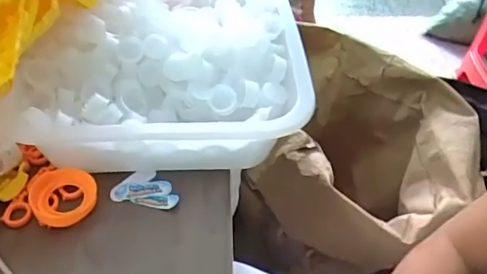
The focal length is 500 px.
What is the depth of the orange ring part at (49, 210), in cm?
47.2
